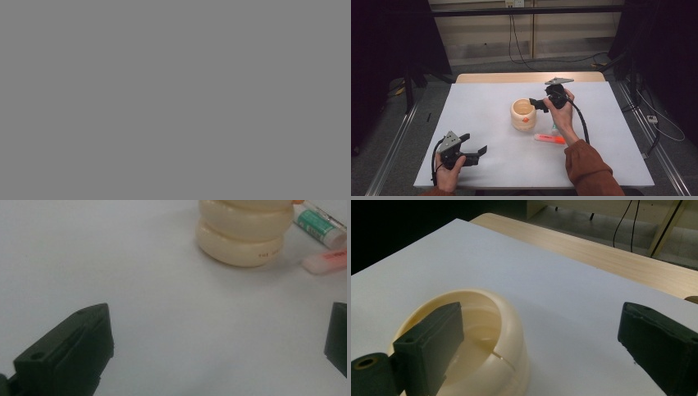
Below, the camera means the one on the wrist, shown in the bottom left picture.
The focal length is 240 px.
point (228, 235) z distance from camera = 24 centimeters
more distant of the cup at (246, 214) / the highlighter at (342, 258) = the highlighter
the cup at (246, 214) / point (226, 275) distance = 6 centimeters
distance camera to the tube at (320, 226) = 31 centimeters
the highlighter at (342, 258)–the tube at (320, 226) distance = 7 centimeters
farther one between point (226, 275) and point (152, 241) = point (152, 241)
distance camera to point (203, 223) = 26 centimeters
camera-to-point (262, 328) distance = 20 centimeters
